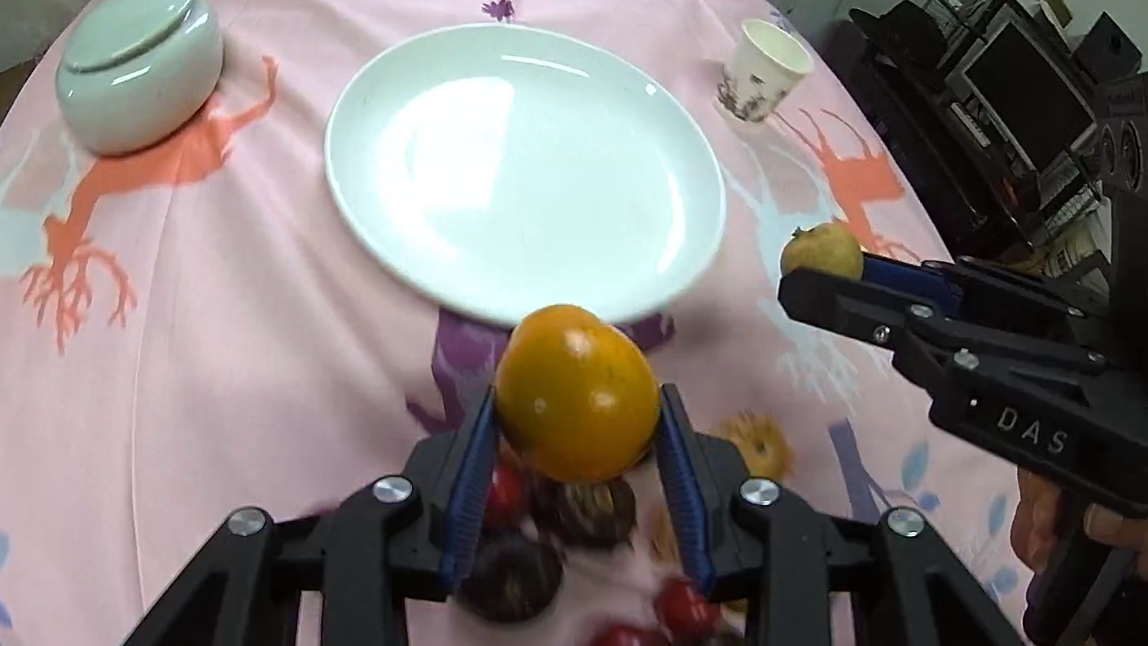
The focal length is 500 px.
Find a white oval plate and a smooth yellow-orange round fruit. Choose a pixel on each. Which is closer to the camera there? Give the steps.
White oval plate: at (513, 169), depth ~ 31.8 cm
Smooth yellow-orange round fruit: at (576, 385), depth ~ 10.2 cm
Comparison: 10.2 < 31.8
Answer: smooth yellow-orange round fruit
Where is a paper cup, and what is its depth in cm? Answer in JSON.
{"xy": [766, 65], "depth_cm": 36.4}
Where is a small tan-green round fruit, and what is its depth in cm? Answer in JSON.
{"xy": [829, 249], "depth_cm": 14.9}
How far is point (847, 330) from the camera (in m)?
0.133
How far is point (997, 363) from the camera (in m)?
0.086
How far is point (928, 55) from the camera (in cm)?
96.3
